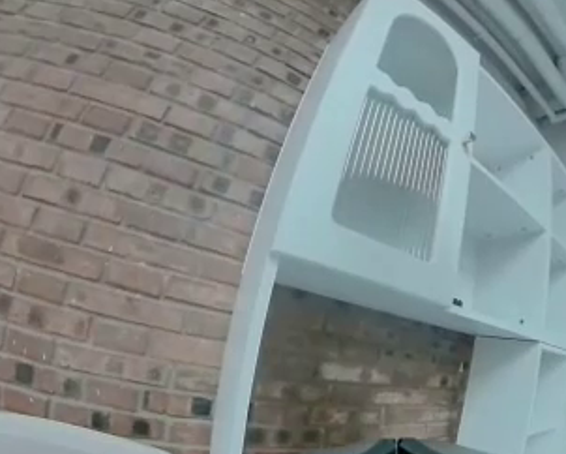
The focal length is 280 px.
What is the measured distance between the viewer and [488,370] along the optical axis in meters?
0.588

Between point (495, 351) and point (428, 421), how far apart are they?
0.327 m

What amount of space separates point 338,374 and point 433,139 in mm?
573

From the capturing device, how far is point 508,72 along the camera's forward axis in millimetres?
1129

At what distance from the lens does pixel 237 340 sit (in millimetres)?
389

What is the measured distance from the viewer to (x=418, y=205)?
0.418 meters

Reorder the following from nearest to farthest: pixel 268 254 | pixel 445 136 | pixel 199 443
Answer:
pixel 268 254 → pixel 445 136 → pixel 199 443

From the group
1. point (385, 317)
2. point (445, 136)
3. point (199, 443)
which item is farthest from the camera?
point (385, 317)

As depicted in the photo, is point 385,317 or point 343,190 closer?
point 343,190

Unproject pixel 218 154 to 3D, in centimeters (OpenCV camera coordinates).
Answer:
(-14.8, -16.2, 69.0)

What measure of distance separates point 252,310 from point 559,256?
961 millimetres

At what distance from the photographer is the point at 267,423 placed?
565 millimetres

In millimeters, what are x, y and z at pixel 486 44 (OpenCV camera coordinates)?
(836, -936, 1052)

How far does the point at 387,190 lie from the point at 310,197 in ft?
0.420

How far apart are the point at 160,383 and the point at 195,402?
8.2cm

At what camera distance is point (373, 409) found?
24.91 inches

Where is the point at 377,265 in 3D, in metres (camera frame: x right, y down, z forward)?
(0.124, 0.049, 0.364)

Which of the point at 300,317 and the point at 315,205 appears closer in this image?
the point at 315,205

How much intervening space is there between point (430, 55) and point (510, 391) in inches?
35.85

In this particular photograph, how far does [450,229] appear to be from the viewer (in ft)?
1.359

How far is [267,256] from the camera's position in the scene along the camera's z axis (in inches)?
13.68

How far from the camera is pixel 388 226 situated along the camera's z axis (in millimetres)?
395

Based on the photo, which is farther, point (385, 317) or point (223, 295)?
point (385, 317)
